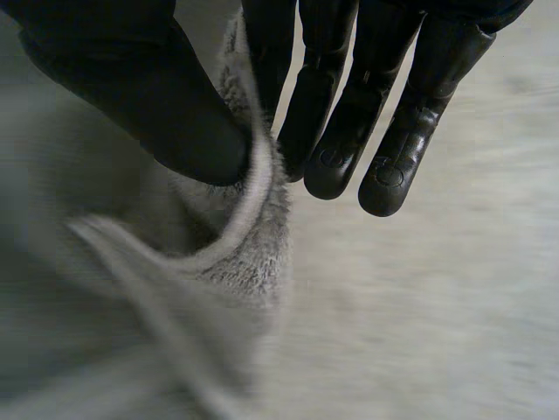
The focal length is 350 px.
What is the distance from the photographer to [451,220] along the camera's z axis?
24.79 inches

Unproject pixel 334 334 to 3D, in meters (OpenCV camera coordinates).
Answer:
(0.095, 0.207, 0.558)

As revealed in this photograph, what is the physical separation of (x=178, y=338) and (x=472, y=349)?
18.80 inches

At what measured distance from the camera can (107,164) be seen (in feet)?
1.90

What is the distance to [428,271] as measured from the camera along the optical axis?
0.60 m

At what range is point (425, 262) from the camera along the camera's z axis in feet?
1.98

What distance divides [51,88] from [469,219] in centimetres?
79.0

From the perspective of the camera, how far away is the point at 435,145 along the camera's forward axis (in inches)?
26.60

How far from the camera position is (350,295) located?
578mm

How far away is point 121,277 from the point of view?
0.54 metres

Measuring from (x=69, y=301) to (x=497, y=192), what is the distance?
76.8 centimetres

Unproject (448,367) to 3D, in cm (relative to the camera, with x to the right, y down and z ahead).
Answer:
(27.9, 26.1, 55.4)

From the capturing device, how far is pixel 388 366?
54.9 cm

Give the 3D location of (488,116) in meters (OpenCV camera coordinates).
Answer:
(0.433, -0.184, 0.696)

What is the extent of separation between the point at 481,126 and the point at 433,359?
1.506ft

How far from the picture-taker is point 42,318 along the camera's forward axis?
1.694 feet

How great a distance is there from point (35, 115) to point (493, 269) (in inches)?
33.30
